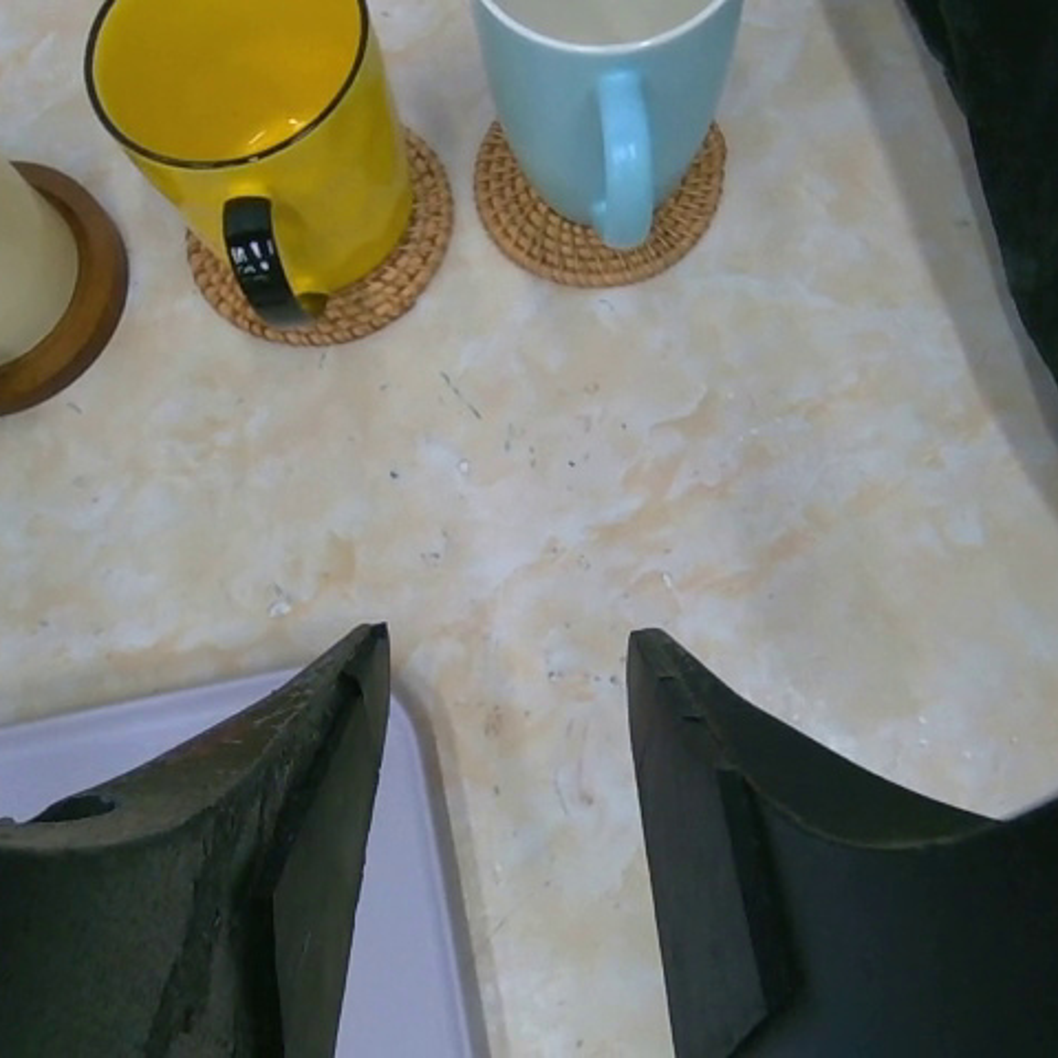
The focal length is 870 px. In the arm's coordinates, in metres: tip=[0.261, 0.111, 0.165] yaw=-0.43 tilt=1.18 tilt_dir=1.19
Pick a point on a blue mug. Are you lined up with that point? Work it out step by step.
Blue mug: pixel (607, 87)
Spot straight below the gripper: (563, 728)
Gap right in the image ≈ 0.021 m
Gap up in the image ≈ 0.160 m
Image right, in the arm's axes = (cos(yaw), sin(yaw)) = (cos(-0.43), sin(-0.43)) = (0.909, -0.417)
Image up, in the arm's axes = (-sin(yaw), cos(yaw)) = (0.417, 0.909)
Move = gap right × image right + gap up × image up = 0.021 × (0.909, -0.417) + 0.160 × (0.417, 0.909) = (0.086, 0.137) m
New position = tip + move = (0.261, 0.111) + (0.086, 0.137) = (0.347, 0.248) m
Length of the move = √(0.086² + 0.137²) = 0.162 m
Lined up (within 0.02 m)? 0.162 ≥ 0.02, so no
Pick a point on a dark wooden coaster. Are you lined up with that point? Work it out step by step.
Dark wooden coaster: pixel (69, 351)
Spot straight below the gripper: (563, 728)
Gap right in the image ≈ -0.188 m
Gap up in the image ≈ 0.141 m
Image right, in the arm's axes = (cos(yaw), sin(yaw)) = (cos(-0.43), sin(-0.43)) = (0.909, -0.417)
Image up, in the arm's axes = (-sin(yaw), cos(yaw)) = (0.417, 0.909)
Move = gap right × image right + gap up × image up = -0.188 × (0.909, -0.417) + 0.141 × (0.417, 0.909) = (-0.112, 0.207) m
New position = tip + move = (0.261, 0.111) + (-0.112, 0.207) = (0.149, 0.318) m
Length of the move = √((-0.112)² + 0.207²) = 0.235 m
Lined up (within 0.02 m)? 0.235 ≥ 0.02, so no
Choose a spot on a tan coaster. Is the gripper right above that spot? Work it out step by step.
Tan coaster: pixel (563, 252)
Spot straight below the gripper: (563, 728)
Gap right in the image ≈ 0.003 m
Gap up in the image ≈ 0.176 m
Image right, in the arm's axes = (cos(yaw), sin(yaw)) = (cos(-0.43), sin(-0.43)) = (0.909, -0.417)
Image up, in the arm's axes = (-sin(yaw), cos(yaw)) = (0.417, 0.909)
Move = gap right × image right + gap up × image up = 0.003 × (0.909, -0.417) + 0.176 × (0.417, 0.909) = (0.076, 0.159) m
New position = tip + move = (0.261, 0.111) + (0.076, 0.159) = (0.337, 0.270) m
Length of the move = √(0.076² + 0.159²) = 0.176 m
Lined up (within 0.02 m)? 0.176 ≥ 0.02, so no
